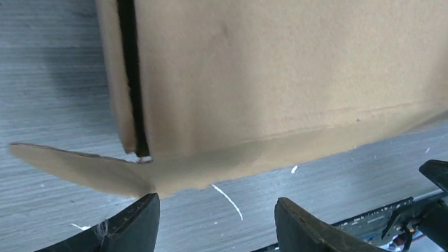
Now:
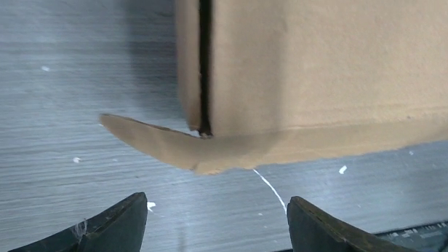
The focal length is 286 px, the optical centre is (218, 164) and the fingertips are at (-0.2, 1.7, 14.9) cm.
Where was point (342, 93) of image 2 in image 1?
[292, 100]
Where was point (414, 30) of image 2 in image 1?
[358, 31]
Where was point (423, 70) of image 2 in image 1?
[369, 72]
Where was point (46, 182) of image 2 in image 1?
out of view
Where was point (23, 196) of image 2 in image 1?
out of view
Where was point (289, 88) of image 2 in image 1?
[236, 99]
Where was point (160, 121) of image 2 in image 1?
[92, 137]
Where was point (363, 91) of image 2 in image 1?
[313, 97]
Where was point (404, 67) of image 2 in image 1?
[351, 69]
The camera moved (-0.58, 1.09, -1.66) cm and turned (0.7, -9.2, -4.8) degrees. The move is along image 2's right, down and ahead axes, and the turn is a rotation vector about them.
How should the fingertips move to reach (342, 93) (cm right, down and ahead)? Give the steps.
In image 1: (292, 100)
Lens distortion: small
With the camera's turn undone = (292, 100) rotated by (-0.7, 9.2, 4.8) degrees = (349, 109)
Disparity in y = 109 − 93 = 16 px
Pixels from centre = 109 − 164 = -55 px
Depth = (focal length × move down − pixels from centre × move ahead) / disparity = (286 × 1.09 − (-55) × (-1.66)) / 16 = (311.74 − 91.3) / 16 = 220.44 / 16 = 13.8 cm
Right of the camera = (x − centre x) × depth / focal length = (342 − 218) × 13.8 / 286 = 6.0 cm
Down from the camera = (y − centre y) × depth / focal length = (93 − 164) × 13.8 / 286 = -3.4 cm
Offset = (right, down, depth) − fingertips = (6.0, -3.4, 13.8) − (-0.2, 1.7, 14.9) = (6.2, -5.1, -1.1) cm
Would closing now pinch that exact spot? no
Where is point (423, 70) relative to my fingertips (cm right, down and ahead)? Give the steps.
In image 1: (369, 72)
Lens distortion: small, but the shift is too small to rely on once the turn is undone
Depth by eye ≈ 14.1 cm
Right of the camera ≈ 10.3 cm
Down from the camera ≈ -4.7 cm
Offset = (right, down, depth) − fingertips = (10.3, -4.7, 14.1) − (-0.2, 1.7, 14.9) = (10.5, -6.4, -0.8) cm
Would closing now pinch that exact spot? no
